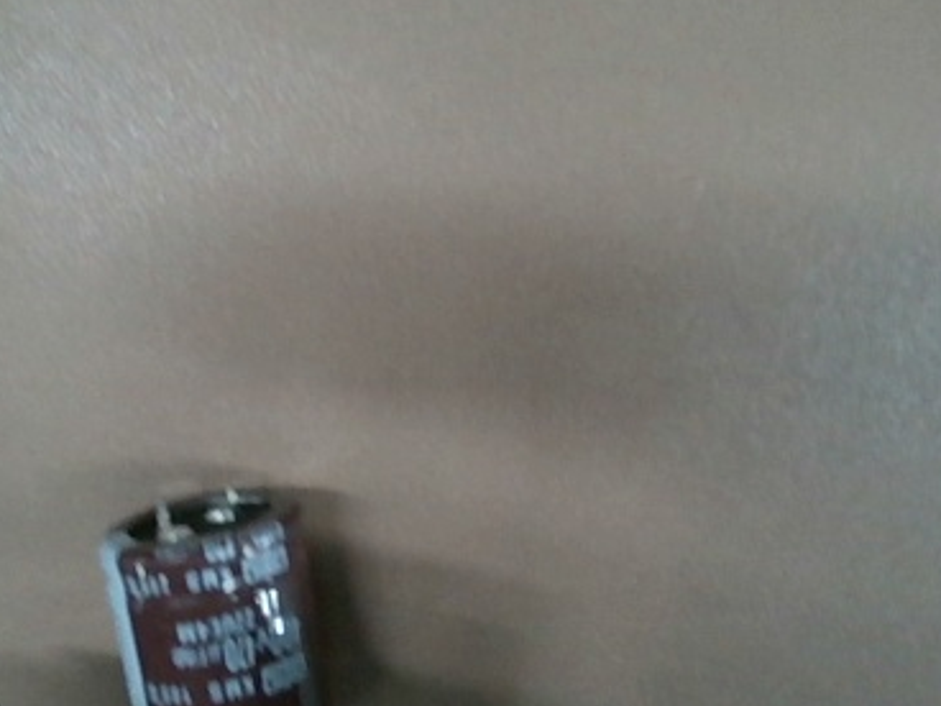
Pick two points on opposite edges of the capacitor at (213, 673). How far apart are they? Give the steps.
True size ≈ 2.7 cm
Opposite edges: (129, 690), (315, 653)
Apparent size = √((315 − 129)² + (690 − 653)²) = 190 px
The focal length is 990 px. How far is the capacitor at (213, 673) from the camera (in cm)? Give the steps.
Distance from the camera = focal length × true size ÷ apparent size = 990 × 2.7 ÷ 190 = 14.1 cm
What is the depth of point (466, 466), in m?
0.16
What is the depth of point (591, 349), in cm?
15.5
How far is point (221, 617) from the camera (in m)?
0.14
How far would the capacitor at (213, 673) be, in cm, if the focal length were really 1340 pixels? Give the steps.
Distance from the camera = focal length × true size ÷ apparent size = 1340 × 2.7 ÷ 190 = 19.0 cm
